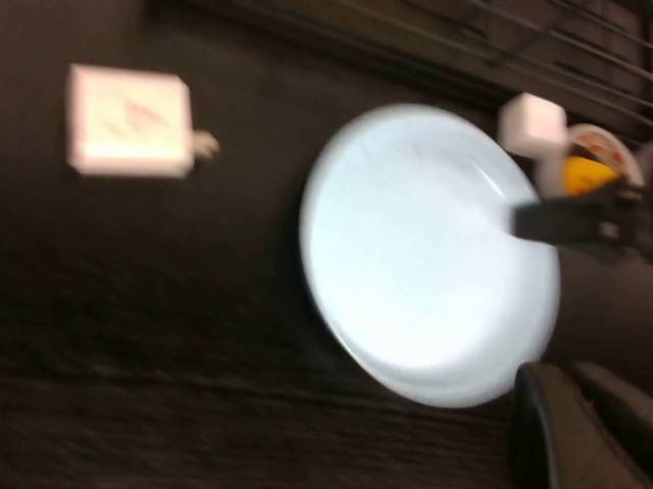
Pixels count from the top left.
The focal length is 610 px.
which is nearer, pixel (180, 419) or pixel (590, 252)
pixel (180, 419)
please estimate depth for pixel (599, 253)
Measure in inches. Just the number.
15.7
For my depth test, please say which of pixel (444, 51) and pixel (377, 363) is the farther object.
pixel (444, 51)
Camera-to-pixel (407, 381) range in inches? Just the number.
14.6
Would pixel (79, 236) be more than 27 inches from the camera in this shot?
Nope
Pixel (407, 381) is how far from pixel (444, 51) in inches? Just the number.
9.3
